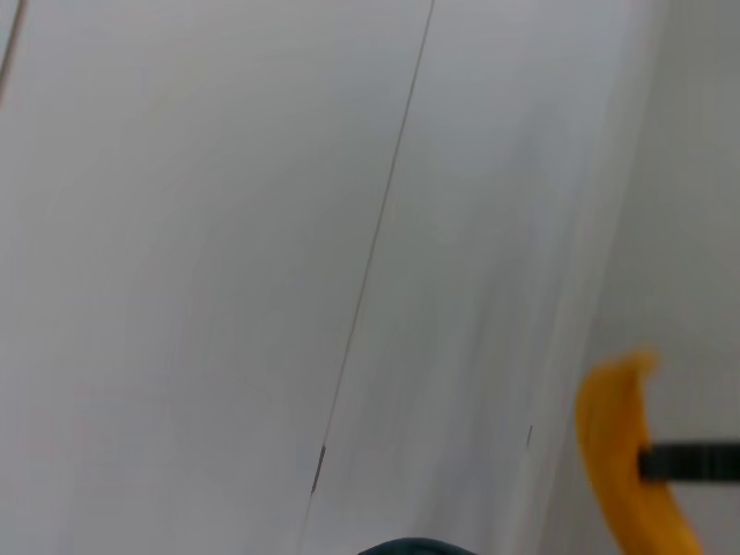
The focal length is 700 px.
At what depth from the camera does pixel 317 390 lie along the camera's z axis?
60.2 centimetres

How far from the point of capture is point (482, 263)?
0.89m

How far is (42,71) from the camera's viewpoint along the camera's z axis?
0.33m

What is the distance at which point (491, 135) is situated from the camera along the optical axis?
32.91 inches

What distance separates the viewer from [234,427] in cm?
51.1

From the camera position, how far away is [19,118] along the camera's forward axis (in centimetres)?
32.7

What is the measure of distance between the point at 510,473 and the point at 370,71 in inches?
33.13

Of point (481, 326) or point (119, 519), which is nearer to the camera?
point (119, 519)

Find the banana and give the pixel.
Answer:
[619, 450]

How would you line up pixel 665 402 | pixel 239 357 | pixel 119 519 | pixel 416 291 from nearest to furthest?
pixel 119 519
pixel 239 357
pixel 416 291
pixel 665 402

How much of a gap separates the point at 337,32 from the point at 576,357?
114.5 centimetres

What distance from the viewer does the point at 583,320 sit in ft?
4.95

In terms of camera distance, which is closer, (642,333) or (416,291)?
(416,291)

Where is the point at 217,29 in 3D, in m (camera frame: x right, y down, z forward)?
(-0.086, -0.151, 0.425)

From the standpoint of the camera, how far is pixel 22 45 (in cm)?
32.2

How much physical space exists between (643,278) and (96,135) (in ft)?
4.72

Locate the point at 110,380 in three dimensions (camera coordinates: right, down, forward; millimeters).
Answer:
(-143, 57, 403)

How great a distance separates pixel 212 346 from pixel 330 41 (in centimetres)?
24.0
